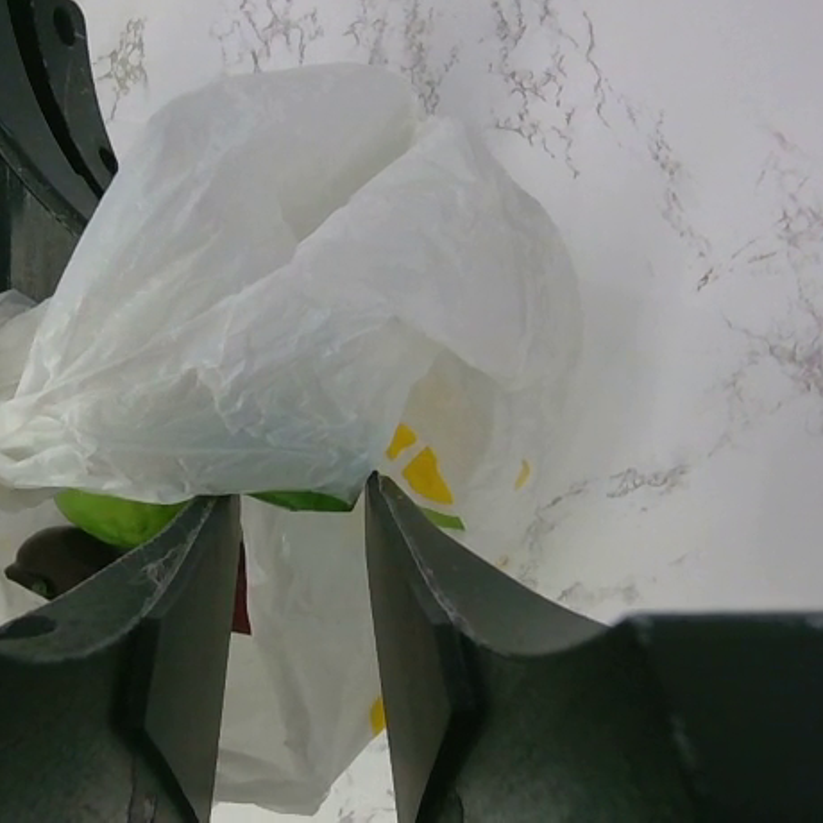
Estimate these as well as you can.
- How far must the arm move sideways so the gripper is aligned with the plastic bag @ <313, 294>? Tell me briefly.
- For the plastic bag @ <313, 294>: 3 mm right.
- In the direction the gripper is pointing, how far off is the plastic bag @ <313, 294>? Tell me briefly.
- Around 16 mm forward.
